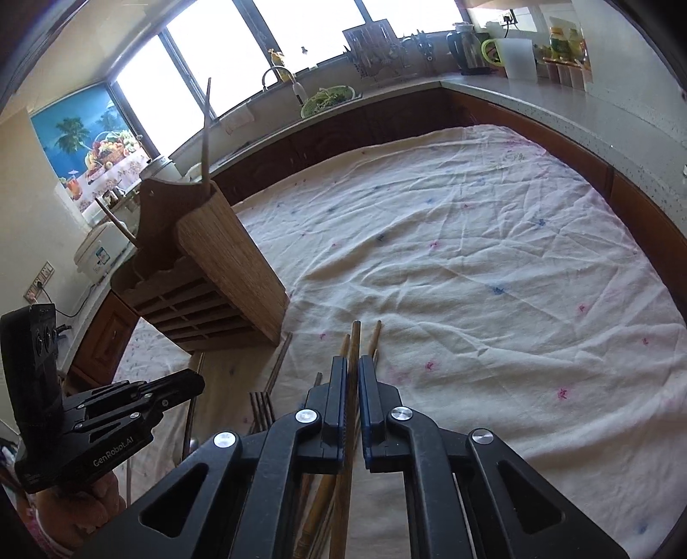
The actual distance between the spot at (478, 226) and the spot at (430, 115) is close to 981 mm.
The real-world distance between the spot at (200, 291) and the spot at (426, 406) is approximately 182 mm.
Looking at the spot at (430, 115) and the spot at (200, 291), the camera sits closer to the spot at (200, 291).
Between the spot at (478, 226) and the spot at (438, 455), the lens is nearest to the spot at (438, 455).
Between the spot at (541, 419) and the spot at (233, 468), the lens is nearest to the spot at (233, 468).
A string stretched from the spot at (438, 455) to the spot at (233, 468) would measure 54 mm.
